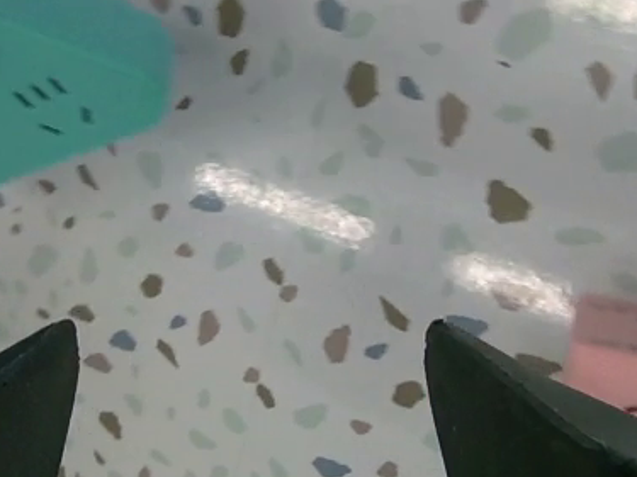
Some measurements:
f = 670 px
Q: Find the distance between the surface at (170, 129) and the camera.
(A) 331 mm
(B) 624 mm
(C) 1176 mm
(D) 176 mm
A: (A) 331 mm
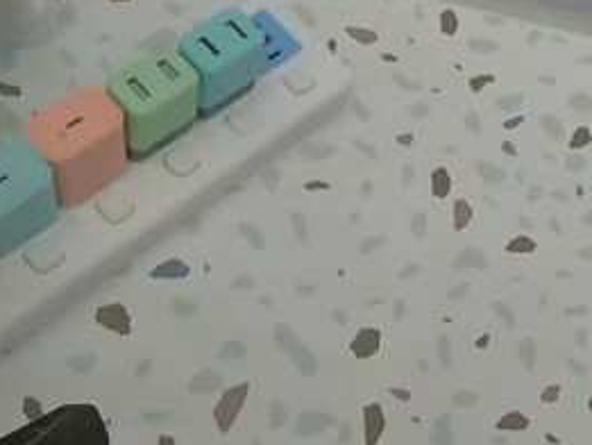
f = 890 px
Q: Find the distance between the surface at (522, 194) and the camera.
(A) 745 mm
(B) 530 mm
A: (B) 530 mm
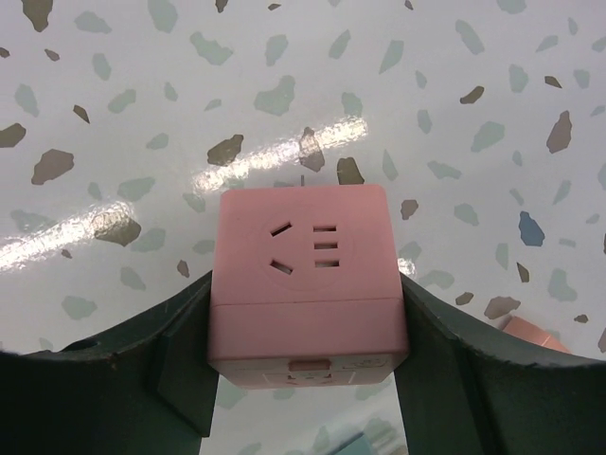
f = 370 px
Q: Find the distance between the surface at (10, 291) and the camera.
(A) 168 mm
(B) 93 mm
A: (A) 168 mm
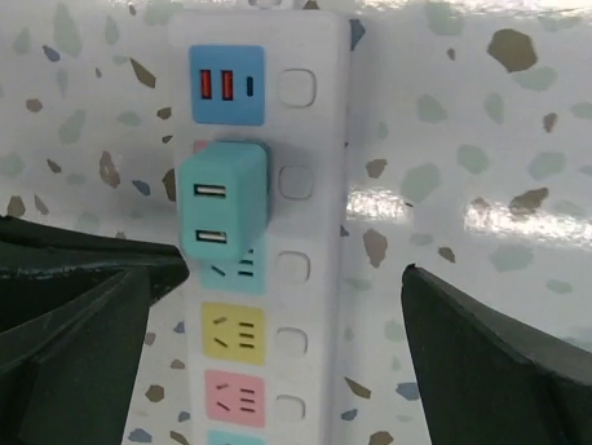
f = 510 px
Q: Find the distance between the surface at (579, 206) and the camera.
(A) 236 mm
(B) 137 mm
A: (A) 236 mm
